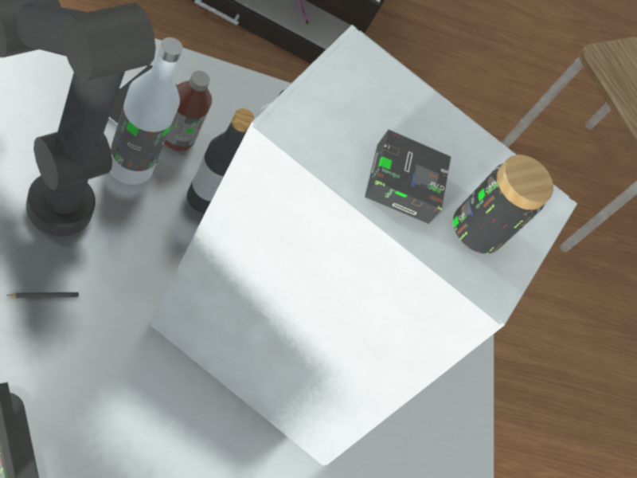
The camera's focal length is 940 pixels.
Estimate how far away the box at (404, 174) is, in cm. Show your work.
Real size ≈ 8.2 cm
Edges: (373, 161), (444, 191)
Apparent size = √((444 - 373)² + (191 - 161)²) = 77 px
Depth = focal length × real size / apparent size = 940 × 8.2 / 77 = 100.1 cm
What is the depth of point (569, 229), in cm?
290.0
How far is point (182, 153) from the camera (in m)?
1.580
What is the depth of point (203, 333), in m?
1.337
